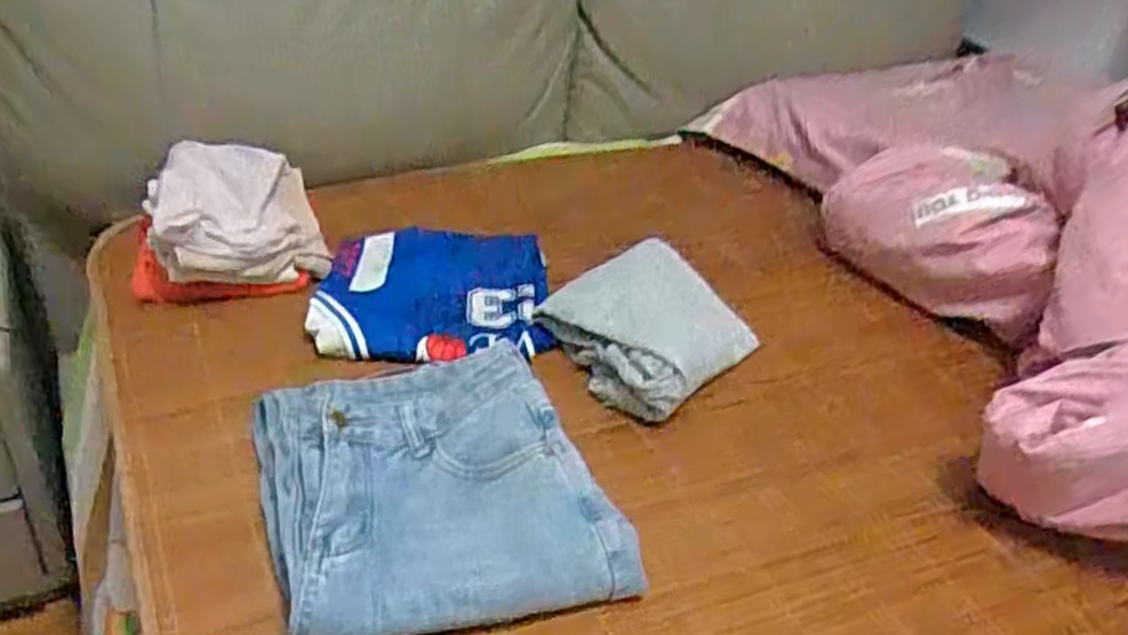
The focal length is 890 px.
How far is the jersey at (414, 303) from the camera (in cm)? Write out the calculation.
Edges: (309, 301), (549, 287)
Actual size ≈ 24.8 cm
Size in pixels = sqrt((549 - 309)^2 + (301 - 287)^2) = 240 px
Distance = focal length * actual size / size in pixels = 890 * 24.8 / 240 = 92.0 cm
